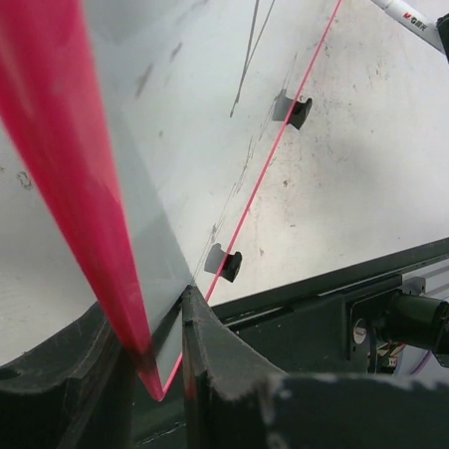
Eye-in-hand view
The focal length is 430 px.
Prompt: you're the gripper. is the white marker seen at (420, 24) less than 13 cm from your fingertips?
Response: no

